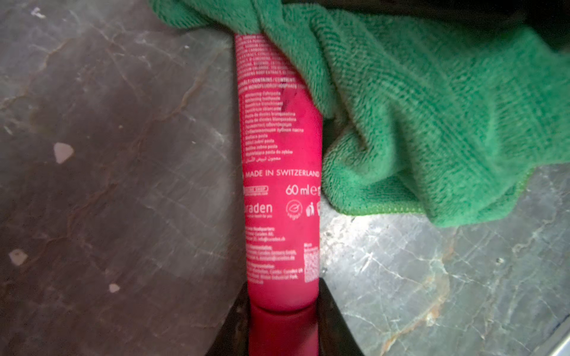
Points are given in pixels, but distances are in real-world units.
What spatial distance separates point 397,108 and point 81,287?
0.15m

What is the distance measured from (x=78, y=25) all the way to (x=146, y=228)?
3.70 inches

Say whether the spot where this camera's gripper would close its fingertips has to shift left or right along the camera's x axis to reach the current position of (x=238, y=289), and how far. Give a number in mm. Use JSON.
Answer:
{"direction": "left", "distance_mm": 22}

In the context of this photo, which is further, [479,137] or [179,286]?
[179,286]

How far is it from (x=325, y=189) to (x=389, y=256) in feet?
0.16

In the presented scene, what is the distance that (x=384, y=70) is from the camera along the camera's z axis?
67 mm

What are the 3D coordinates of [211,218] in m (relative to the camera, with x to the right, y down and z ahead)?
(-0.035, 0.019, 0.097)

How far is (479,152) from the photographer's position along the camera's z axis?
69 millimetres

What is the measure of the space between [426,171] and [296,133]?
1.94 inches

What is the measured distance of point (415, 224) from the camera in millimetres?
105

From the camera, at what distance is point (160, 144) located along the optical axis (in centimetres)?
9.5

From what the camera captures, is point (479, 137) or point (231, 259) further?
point (231, 259)

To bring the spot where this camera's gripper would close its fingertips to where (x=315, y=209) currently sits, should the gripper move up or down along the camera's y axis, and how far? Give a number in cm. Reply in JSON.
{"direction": "up", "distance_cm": 3.8}

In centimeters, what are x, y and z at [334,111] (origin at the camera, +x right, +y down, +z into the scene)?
(2.1, -2.5, 8.2)

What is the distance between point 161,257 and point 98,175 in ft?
0.15

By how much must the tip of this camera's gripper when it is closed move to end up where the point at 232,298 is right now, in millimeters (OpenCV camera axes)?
(-25, 5, 3)

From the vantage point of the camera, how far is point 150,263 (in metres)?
0.10

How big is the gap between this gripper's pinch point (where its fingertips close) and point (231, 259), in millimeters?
29

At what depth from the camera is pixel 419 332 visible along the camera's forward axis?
0.10 m

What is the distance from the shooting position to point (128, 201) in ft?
0.31

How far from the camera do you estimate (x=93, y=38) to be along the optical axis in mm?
93

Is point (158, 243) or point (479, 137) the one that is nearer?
point (479, 137)

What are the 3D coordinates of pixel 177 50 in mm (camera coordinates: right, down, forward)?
(-51, -57, 96)

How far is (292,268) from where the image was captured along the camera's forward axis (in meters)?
0.07

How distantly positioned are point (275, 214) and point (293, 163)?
0.02m
